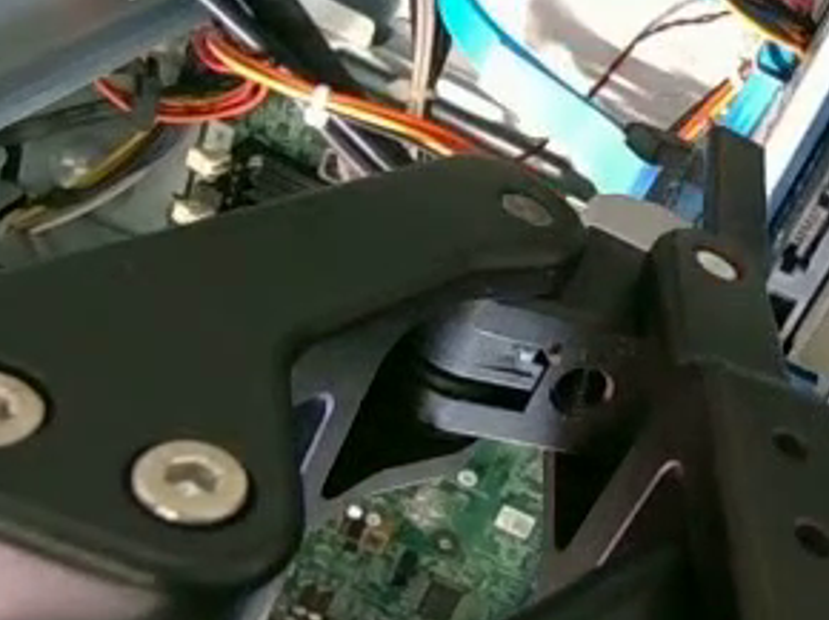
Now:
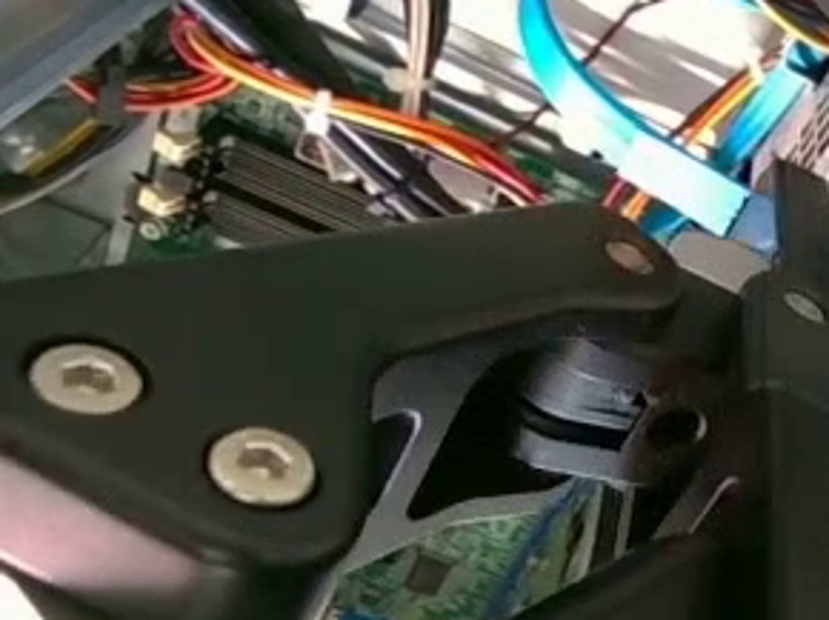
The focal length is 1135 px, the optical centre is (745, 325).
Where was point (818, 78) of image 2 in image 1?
[787, 78]
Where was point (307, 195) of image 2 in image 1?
hidden
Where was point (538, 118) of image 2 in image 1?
[546, 144]
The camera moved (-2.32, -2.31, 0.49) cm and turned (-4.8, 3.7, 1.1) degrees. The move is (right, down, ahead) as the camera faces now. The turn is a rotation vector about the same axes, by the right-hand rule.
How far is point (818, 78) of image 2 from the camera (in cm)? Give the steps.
In image 1: (787, 78)
Lens distortion: small
Corrected for the turn = (787, 78) rotated by (4.8, -3.7, -1.1) degrees = (708, -24)
Parallax in x = 708 - 818 = -110 px
Pixels from centre = 708 - 745 = -37 px
Depth = (focal length * move right - pixels from centre * move ahead) / parallax = (1135 * (-2.32) - (-37) * 0.49) / (-110) = (-2633.2 - (-18.13)) / (-110) = -2615.07 / (-110) = 23.8 cm
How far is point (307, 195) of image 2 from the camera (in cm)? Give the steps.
In image 1: hidden, so can't triangulate
Depth ~ 33.8 cm
